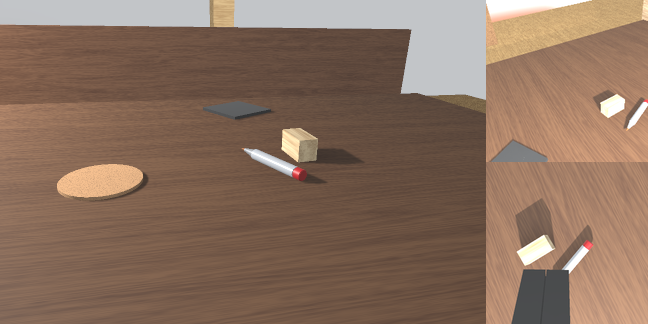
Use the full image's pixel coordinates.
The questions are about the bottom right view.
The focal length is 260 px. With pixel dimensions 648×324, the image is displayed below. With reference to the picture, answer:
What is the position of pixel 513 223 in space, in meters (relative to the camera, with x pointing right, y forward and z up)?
(-0.103, 0.486, 0.038)

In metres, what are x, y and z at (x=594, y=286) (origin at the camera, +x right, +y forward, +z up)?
(0.050, 0.469, -0.078)

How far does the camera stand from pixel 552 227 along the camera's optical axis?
477 millimetres

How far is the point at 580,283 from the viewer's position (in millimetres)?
472

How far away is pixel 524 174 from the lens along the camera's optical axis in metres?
0.481

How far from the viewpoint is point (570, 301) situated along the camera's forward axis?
0.475 meters

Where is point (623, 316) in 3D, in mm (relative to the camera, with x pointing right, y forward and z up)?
(101, 464, -131)

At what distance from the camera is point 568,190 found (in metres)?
0.472

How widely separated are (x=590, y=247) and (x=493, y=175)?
232mm

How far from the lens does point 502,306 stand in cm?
49.1

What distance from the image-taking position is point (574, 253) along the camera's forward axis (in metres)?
0.472

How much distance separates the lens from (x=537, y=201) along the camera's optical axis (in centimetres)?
47.9

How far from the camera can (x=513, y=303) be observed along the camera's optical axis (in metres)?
0.489
